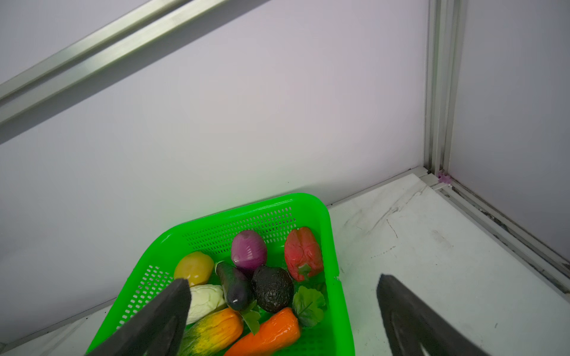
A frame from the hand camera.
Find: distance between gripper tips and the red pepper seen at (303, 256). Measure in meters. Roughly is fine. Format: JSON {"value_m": 0.23}
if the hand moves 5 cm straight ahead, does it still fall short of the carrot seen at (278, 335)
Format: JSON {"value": true}
